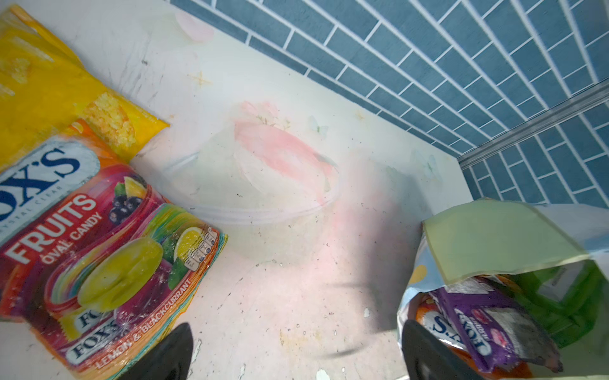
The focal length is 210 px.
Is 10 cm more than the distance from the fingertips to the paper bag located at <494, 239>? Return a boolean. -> False
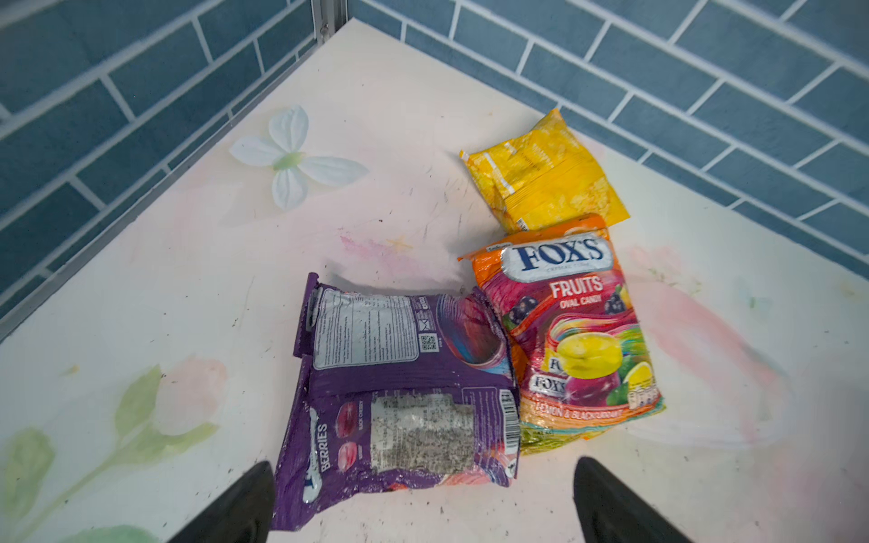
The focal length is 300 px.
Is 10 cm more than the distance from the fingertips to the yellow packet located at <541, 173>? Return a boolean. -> False
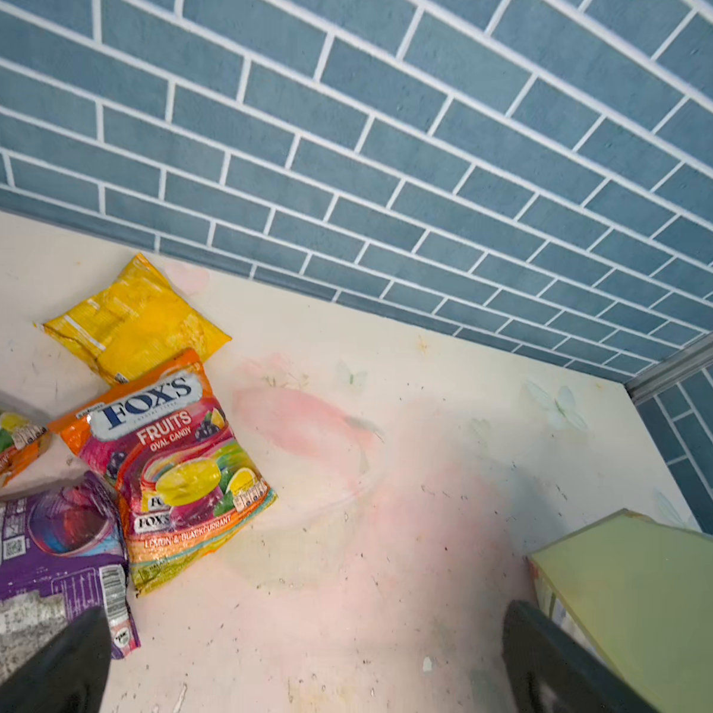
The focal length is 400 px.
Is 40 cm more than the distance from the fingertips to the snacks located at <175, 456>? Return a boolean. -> True
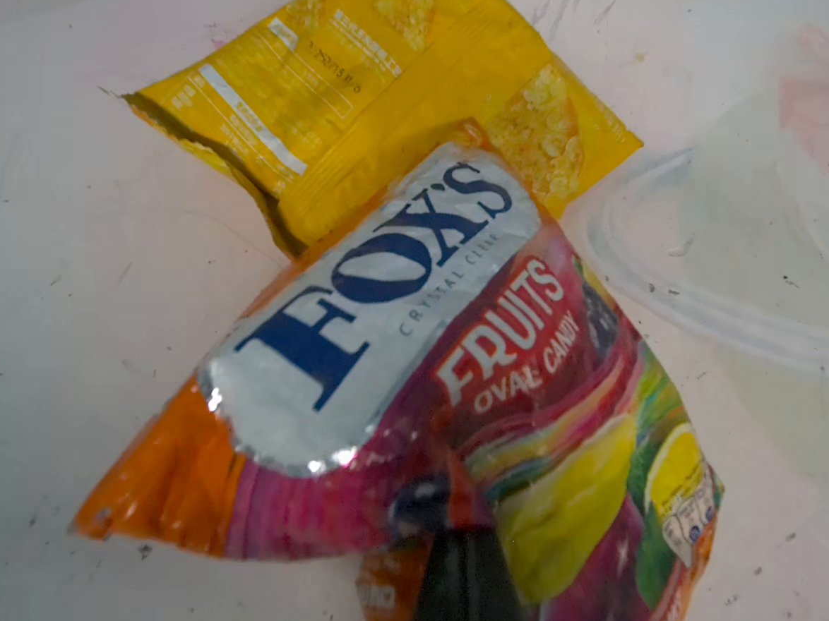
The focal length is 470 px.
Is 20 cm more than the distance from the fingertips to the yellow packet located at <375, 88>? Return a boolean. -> True
